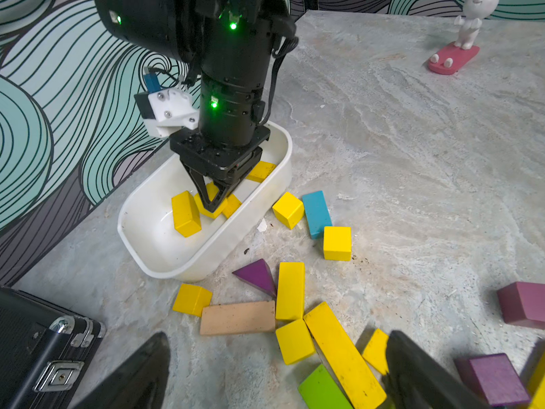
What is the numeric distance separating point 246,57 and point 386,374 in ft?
0.93

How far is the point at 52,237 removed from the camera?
1.461 feet

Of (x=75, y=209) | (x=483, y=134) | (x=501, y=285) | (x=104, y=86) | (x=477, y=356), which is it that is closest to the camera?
(x=477, y=356)

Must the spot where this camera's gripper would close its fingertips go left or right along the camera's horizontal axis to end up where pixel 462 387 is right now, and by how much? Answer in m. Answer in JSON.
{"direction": "right", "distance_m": 0.052}

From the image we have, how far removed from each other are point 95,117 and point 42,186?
0.14 metres

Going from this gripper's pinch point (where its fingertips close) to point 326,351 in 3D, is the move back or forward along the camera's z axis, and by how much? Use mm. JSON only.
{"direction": "forward", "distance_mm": 126}

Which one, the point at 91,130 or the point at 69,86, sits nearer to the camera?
the point at 69,86

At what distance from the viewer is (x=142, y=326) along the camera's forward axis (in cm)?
29.8

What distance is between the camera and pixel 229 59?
178 mm

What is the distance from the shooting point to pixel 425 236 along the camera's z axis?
265 millimetres

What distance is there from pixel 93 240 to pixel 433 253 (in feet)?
1.68

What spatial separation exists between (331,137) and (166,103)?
247 millimetres

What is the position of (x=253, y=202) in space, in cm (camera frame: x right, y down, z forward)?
(-2.3, -0.2, 28.3)

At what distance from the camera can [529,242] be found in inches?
9.25

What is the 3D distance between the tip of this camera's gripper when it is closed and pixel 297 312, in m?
0.16

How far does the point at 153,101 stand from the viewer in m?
0.25

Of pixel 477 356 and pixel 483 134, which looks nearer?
pixel 477 356

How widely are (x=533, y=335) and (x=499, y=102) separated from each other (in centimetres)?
30.2

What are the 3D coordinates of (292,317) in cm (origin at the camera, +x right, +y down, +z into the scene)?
(2.2, 11.4, 24.3)

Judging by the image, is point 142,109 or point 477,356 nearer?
point 477,356

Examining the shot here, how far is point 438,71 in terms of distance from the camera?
0.39 m

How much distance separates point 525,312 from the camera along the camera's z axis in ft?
0.61

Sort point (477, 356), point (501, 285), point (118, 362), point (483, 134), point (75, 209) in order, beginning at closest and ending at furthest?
point (477, 356) < point (501, 285) < point (118, 362) < point (483, 134) < point (75, 209)

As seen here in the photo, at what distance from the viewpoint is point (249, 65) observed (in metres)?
0.18

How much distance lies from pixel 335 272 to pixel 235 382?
0.15 m

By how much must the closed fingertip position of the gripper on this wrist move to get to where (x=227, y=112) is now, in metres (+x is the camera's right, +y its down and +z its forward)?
(-0.043, -0.129, 0.114)

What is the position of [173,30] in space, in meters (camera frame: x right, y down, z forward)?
(-0.071, -0.116, 0.168)
